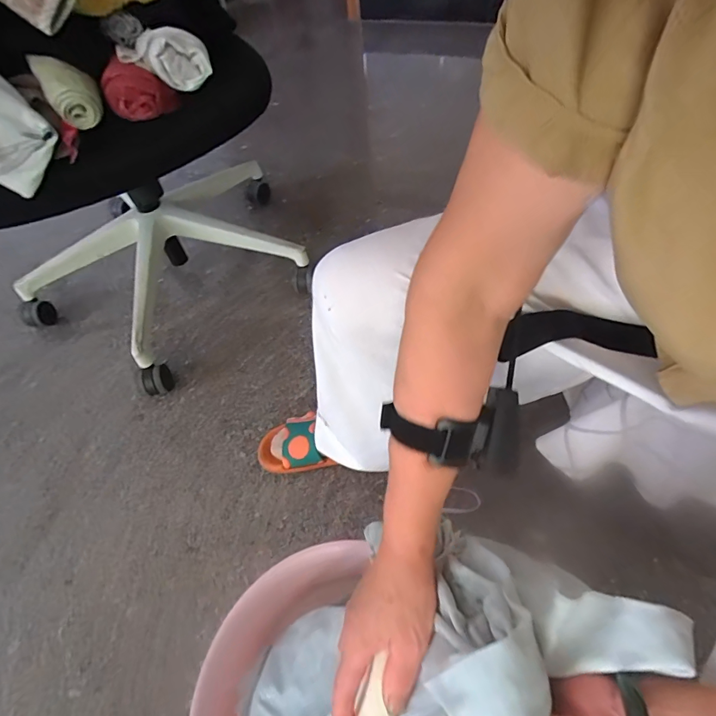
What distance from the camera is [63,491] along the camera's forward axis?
0.775m

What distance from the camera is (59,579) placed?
686 mm

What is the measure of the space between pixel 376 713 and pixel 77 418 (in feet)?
2.713

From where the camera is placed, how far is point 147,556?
0.687 metres

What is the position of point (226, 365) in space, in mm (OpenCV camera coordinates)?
(-284, 17, 896)

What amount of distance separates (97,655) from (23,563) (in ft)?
0.740

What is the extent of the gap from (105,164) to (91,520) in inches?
23.38

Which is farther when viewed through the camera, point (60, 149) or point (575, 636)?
point (60, 149)

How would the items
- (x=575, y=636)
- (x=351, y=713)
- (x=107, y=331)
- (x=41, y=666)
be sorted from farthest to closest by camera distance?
(x=107, y=331) > (x=41, y=666) > (x=351, y=713) > (x=575, y=636)

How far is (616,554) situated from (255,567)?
0.561 m

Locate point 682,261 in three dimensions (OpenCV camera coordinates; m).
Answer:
(0.143, -0.043, 0.183)

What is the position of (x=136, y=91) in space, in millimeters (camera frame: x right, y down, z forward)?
(-292, -351, 545)

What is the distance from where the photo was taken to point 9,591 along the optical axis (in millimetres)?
686

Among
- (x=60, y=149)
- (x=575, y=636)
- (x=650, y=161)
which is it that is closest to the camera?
(x=650, y=161)

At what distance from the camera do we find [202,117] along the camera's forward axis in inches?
24.86

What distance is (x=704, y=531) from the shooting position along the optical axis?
639mm

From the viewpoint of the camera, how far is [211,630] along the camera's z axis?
2.006 feet

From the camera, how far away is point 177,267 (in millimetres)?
1096

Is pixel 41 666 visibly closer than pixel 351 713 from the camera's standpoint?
No

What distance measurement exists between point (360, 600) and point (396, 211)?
110.7 centimetres

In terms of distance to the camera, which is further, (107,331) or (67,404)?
(107,331)

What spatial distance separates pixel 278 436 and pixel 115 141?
510 millimetres

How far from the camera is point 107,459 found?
805 millimetres
